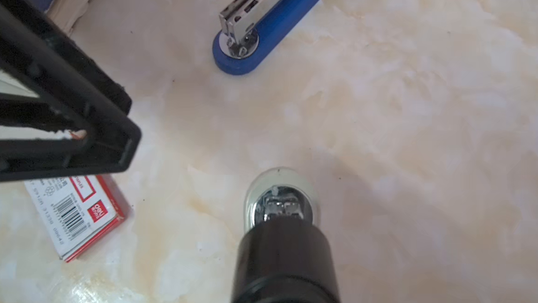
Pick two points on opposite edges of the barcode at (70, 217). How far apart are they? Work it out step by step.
Physical span ≈ 2.3 cm
Opposite edges: (62, 200), (78, 234)
Apparent span = √((78 - 62)² + (234 - 200)²) = 38 px
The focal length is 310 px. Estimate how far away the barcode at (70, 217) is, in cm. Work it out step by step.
Distance from the camera = focal length · physical span / apparent span = 310 · 2.3 / 38 = 18.8 cm
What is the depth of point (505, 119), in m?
0.211
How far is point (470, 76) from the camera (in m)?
0.220
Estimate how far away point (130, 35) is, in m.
0.239
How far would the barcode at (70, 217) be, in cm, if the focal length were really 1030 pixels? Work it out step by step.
Distance from the camera = focal length · physical span / apparent span = 1030 · 2.3 / 38 = 62.3 cm
